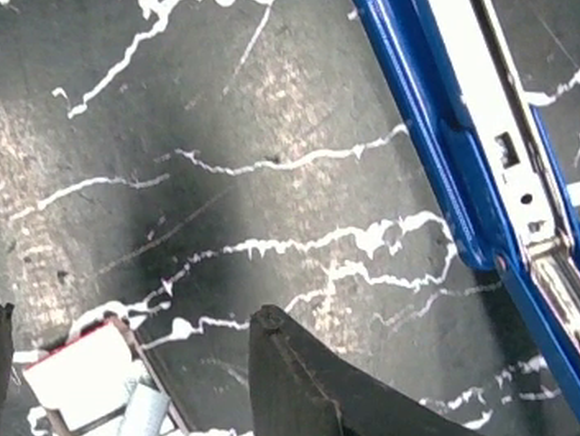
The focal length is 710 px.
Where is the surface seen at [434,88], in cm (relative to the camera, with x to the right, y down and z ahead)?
(4.3, -3.9, 22.9)

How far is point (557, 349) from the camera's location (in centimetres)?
21.7

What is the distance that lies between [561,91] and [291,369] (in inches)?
6.91

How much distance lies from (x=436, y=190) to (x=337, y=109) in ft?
0.134

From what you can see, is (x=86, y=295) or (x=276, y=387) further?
(x=86, y=295)

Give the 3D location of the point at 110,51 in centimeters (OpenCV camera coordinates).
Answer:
(-5.8, -5.4, 22.5)

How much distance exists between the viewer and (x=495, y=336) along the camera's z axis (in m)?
0.252

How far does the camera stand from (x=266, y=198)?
0.237 metres

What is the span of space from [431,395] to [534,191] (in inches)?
3.06

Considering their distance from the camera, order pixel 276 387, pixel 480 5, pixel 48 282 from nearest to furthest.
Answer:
pixel 276 387, pixel 480 5, pixel 48 282

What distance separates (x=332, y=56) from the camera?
0.234 m

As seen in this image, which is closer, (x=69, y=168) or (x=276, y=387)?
(x=276, y=387)

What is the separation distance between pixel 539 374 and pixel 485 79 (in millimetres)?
104

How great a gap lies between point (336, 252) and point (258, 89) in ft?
0.193

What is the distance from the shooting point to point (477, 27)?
0.212 metres

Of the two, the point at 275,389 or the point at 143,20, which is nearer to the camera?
the point at 275,389

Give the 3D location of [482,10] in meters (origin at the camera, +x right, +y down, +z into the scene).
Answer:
(0.052, -0.057, 0.210)

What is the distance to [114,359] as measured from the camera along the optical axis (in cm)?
22.5

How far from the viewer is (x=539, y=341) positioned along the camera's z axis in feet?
0.740

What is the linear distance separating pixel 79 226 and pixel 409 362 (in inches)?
4.72

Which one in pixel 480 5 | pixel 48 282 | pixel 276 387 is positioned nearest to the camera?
pixel 276 387

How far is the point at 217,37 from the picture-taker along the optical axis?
22.9 cm

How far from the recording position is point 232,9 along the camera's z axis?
9.00 inches
